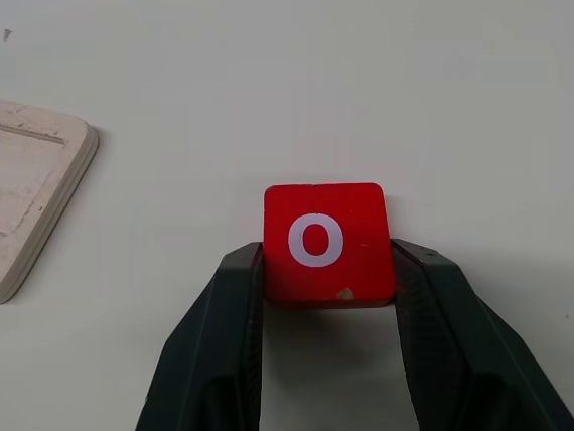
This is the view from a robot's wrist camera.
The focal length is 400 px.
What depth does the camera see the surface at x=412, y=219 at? It's roughly 112mm from the lens.
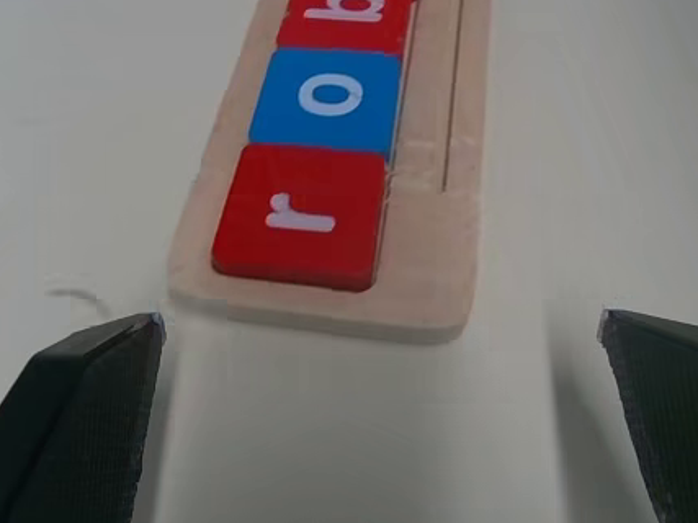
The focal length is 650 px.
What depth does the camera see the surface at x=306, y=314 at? It's roughly 122mm from the lens.
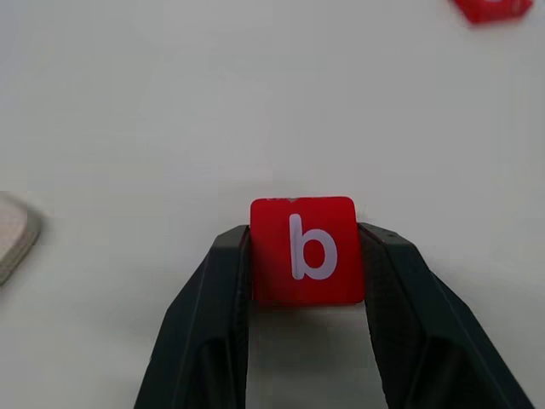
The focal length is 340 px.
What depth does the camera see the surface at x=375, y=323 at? It's roughly 79mm from the lens.
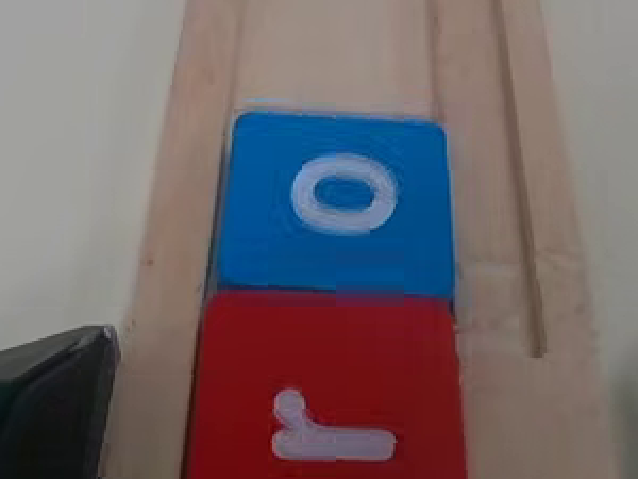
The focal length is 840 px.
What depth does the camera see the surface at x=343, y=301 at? It's roughly 105mm from the lens.
